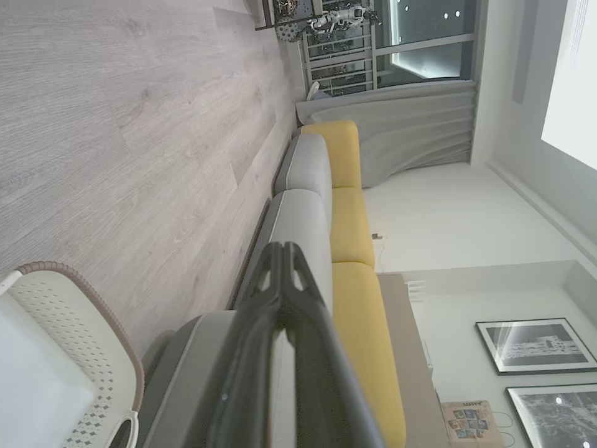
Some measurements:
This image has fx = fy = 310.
Which has more distance from the camera: the spot at x=164, y=92 or the spot at x=288, y=71?
1: the spot at x=288, y=71 2: the spot at x=164, y=92
1: the spot at x=288, y=71
Check which of the spot at x=513, y=157 and the spot at x=546, y=182 is farther from the camera.
1: the spot at x=546, y=182 2: the spot at x=513, y=157
2: the spot at x=513, y=157
The spot at x=386, y=219 is how far from the camera?
1: 169 cm 2: 302 cm
2: 302 cm
am i right that the spot at x=275, y=206 is further from camera than the spot at x=413, y=98
1: Yes 2: No
2: No
What is the distance between the spot at x=288, y=71 and the spot at x=386, y=219, measured point to point?
1: 376 cm 2: 183 cm
2: 183 cm
Measure the straight-line distance from the spot at x=513, y=157 to the spot at x=164, y=92.
1: 371 cm 2: 194 cm
1: 371 cm
I'm wondering how far the spot at x=275, y=206 is from the spot at x=546, y=182.
1: 275 cm 2: 162 cm
1: 275 cm
